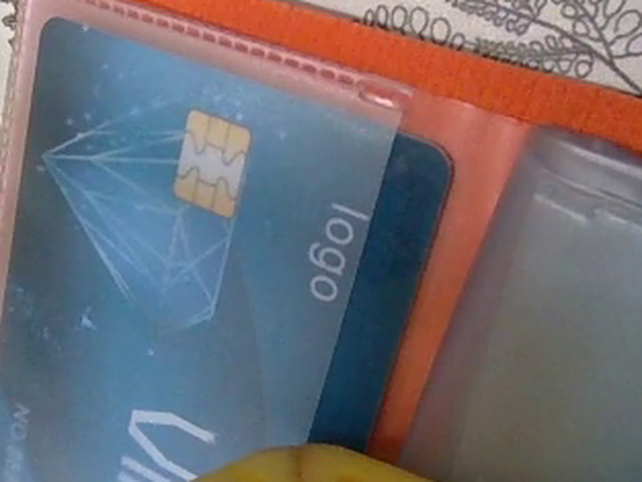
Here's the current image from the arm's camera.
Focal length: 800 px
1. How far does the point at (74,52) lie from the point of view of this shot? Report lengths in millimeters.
~102 mm
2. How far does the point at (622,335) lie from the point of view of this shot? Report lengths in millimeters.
~77 mm
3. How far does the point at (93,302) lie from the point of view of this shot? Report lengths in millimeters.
~109 mm
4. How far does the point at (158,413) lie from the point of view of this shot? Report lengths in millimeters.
~107 mm
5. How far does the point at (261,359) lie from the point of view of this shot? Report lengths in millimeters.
~97 mm
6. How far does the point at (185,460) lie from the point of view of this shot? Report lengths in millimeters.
~106 mm
